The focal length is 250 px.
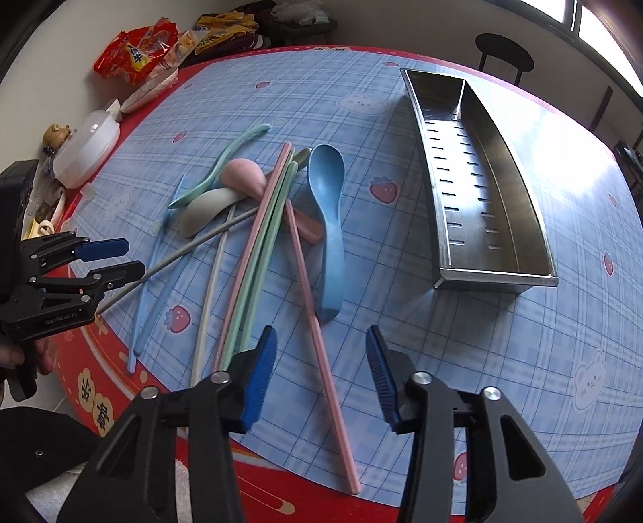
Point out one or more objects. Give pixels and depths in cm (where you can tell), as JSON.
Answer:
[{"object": "pink chopstick", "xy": [317, 334], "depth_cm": 16.0}, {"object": "dark chair", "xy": [504, 54]}, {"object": "blue spoon", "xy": [327, 201], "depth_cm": 19.3}, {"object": "steel divided tray", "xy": [498, 278], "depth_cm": 12.2}, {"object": "white lidded bowl", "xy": [86, 151]}]

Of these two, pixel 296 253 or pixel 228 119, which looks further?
pixel 228 119

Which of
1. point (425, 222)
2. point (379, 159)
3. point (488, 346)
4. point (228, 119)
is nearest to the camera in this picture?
point (488, 346)

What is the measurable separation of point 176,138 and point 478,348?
464mm

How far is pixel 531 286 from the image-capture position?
0.122m

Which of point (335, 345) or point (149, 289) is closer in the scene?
point (335, 345)

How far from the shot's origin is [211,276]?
0.195m

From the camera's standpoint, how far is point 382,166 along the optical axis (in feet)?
0.711

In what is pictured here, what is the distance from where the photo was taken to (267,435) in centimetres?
14.2

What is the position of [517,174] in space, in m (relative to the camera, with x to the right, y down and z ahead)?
(0.172, -0.081, 0.153)

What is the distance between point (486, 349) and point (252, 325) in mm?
172

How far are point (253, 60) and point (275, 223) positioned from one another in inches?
19.73

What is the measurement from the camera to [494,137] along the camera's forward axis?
0.180 m

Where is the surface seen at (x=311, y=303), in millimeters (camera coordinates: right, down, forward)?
(-6, 25, 170)

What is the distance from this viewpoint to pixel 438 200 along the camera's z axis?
5.77 inches

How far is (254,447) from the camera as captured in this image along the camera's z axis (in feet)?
0.456

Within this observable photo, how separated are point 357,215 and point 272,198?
7.3cm
